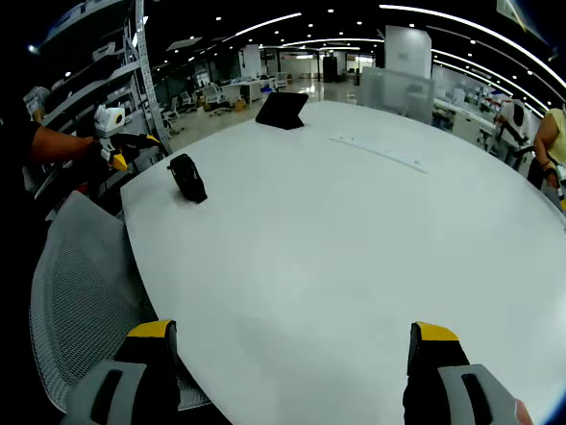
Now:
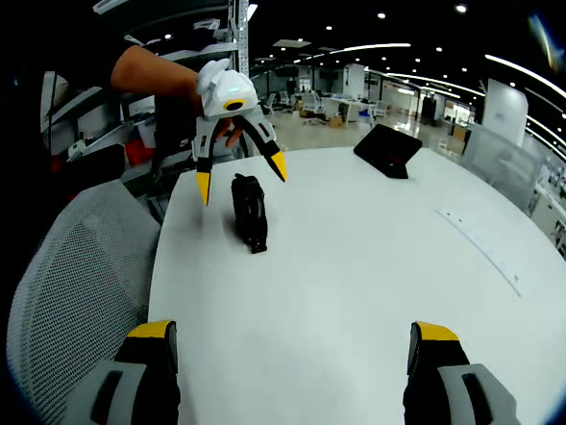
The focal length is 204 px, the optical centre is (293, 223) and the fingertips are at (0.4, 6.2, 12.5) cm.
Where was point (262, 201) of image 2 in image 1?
[195, 166]
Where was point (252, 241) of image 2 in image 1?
[195, 197]
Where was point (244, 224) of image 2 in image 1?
[186, 187]
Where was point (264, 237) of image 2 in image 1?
[203, 190]
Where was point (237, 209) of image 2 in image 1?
[179, 177]
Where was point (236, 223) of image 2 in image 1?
[180, 190]
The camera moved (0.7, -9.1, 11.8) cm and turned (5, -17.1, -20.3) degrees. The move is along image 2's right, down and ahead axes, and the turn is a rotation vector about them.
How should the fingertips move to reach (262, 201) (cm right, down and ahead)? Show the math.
Match in image 1: (195, 166)
Lens distortion: too large to triangulate
Estimated depth ~ 28.8 cm
Right of the camera = (x - centre x) * depth / focal length = (262 - 293) * 28.8 / 204 = -4.4 cm
Down from the camera = (y - centre y) * depth / focal length = (201 - 223) * 28.8 / 204 = -3.1 cm
From the fingertips = (right, down, depth) - fingertips = (-4.4, -3.1, 28.8) - (0.4, 6.2, 12.5) = (-4.8, -9.3, 16.3) cm
Would closing now pinch that exact spot? no
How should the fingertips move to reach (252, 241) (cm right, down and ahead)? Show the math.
Match in image 1: (195, 197)
Lens distortion: too large to triangulate
Estimated depth ~ 29.4 cm
Right of the camera = (x - centre x) * depth / focal length = (252 - 293) * 29.4 / 204 = -5.9 cm
Down from the camera = (y - centre y) * depth / focal length = (241 - 223) * 29.4 / 204 = 2.6 cm
From the fingertips = (right, down, depth) - fingertips = (-5.9, 2.6, 29.4) - (0.4, 6.2, 12.5) = (-6.3, -3.6, 16.9) cm
Would closing now pinch that exact spot? no
